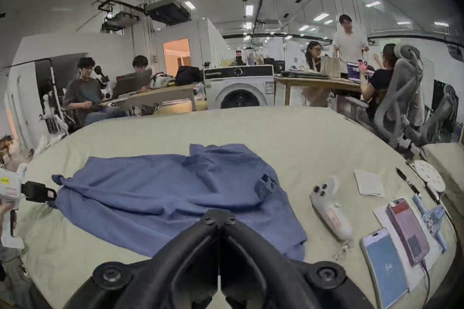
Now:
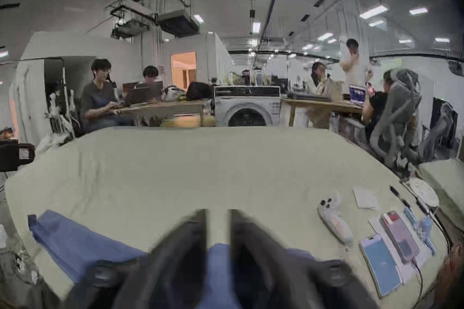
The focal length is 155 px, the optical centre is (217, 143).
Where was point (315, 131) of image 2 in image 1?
[311, 109]
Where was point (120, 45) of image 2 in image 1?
[110, 39]
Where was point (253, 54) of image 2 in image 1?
[248, 37]
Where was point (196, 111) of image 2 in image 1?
[187, 96]
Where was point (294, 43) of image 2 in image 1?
[289, 25]
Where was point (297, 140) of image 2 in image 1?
[291, 120]
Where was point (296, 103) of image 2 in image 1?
[290, 82]
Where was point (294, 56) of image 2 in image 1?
[290, 37]
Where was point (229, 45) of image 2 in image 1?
[223, 30]
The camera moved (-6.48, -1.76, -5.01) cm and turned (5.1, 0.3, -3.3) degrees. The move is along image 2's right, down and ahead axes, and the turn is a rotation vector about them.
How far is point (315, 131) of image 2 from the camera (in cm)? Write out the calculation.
Match in image 1: (311, 109)
Lens distortion: too large to triangulate
Depth ≈ 94.9 cm
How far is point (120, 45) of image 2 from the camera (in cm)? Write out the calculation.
Match in image 1: (110, 39)
Lens distortion: too large to triangulate
Depth ≈ 423.1 cm
